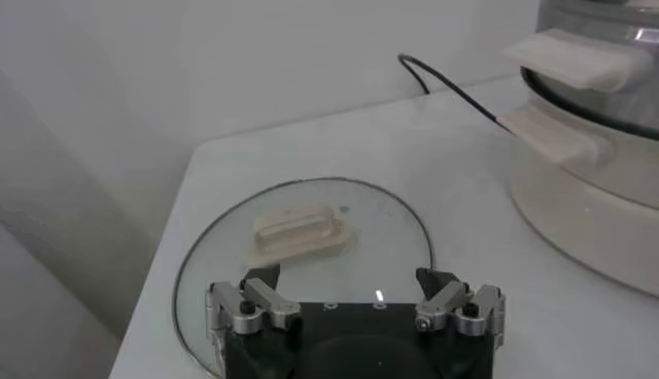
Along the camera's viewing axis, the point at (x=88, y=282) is 80.0 cm out.
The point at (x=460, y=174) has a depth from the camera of 45.1 cm.
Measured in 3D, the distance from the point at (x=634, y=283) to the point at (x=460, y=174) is 21.3 cm.
